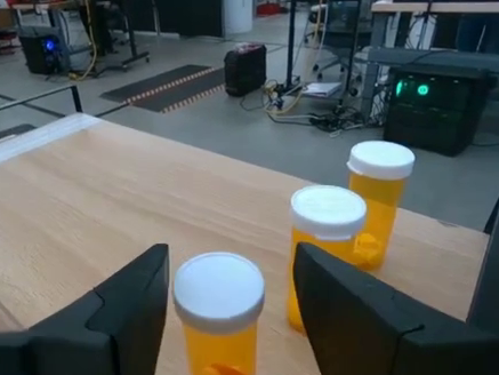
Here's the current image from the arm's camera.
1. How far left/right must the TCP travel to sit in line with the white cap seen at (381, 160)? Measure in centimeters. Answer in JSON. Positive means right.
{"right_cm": 7.1}
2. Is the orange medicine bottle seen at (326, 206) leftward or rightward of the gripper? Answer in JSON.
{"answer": "right"}
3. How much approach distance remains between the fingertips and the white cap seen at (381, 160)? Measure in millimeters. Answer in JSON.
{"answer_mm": 63}
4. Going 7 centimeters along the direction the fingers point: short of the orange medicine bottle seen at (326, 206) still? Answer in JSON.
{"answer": false}
